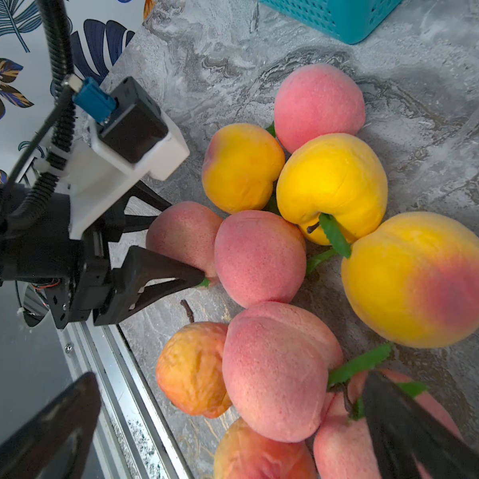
> Would a gripper starting at the right edge of the image have less or more risk of hitting the green leaf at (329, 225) than one at the left edge?
[1] less
[2] more
2
> If a tool sits on the right side of the green leaf in the camera's view and pushes it sideways, will the green leaf move away from the gripper?
[1] no
[2] yes
1
